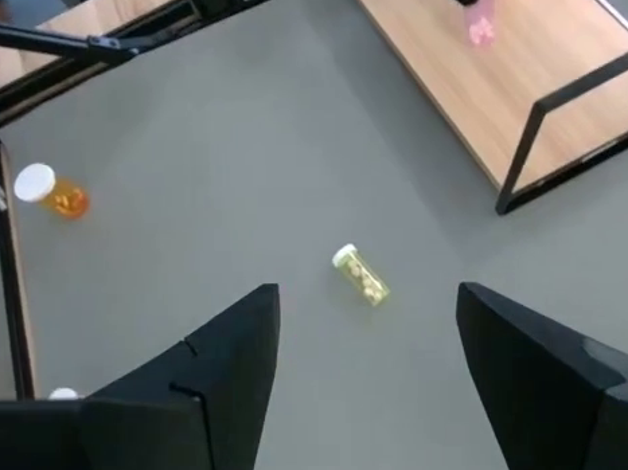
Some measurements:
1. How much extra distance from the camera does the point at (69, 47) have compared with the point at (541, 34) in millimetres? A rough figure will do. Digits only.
121
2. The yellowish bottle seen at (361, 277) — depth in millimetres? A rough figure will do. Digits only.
429
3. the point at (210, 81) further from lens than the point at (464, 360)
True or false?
True.
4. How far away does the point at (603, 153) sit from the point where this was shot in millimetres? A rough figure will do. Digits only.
419
